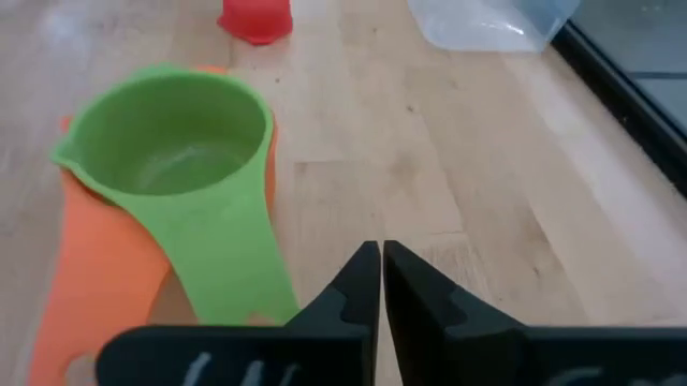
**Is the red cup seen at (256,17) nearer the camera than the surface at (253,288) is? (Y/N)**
N

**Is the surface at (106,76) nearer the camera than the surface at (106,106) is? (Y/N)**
N

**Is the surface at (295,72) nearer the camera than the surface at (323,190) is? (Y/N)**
N

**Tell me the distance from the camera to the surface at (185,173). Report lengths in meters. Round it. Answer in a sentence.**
It's about 0.18m away.

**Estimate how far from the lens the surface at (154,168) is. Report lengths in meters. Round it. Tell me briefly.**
0.18m, roughly.

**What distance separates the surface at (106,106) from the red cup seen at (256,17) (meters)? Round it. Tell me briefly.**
Around 0.17m, point to point.

